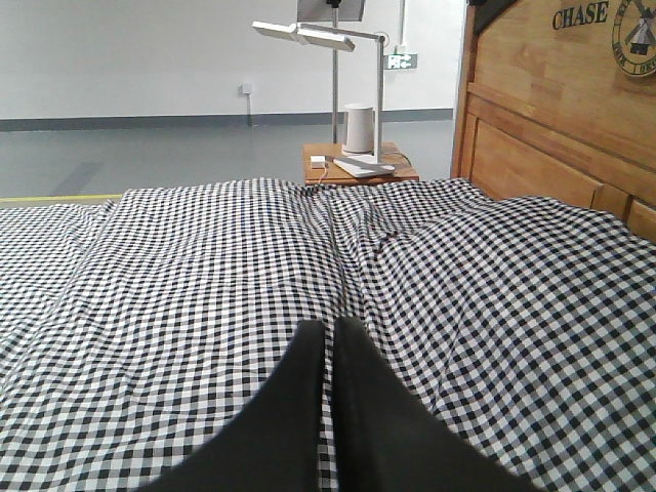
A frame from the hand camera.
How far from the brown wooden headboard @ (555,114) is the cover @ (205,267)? about 77.6 cm
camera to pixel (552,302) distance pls about 71.0 cm
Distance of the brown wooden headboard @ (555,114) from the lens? about 106.5 cm
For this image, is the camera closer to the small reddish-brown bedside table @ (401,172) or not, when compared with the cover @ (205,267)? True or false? false
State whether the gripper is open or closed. Closed, or nearly so
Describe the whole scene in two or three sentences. A bed with a black-and-white checked cover fills most of the view, with a brown wooden headboard on the right bearing the word CHASE and a round windmill emblem. Beyond it is a small wooden table with a white lamp-like object and a white cylinder, in a room with a grey floor and white walls. A dark, blurred gripper shows at the bottom edge.
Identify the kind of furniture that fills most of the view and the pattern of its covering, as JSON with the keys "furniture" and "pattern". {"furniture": "bed", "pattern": "small black-and-white check"}
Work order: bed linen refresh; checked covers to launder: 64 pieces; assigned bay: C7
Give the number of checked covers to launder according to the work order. 64 pieces
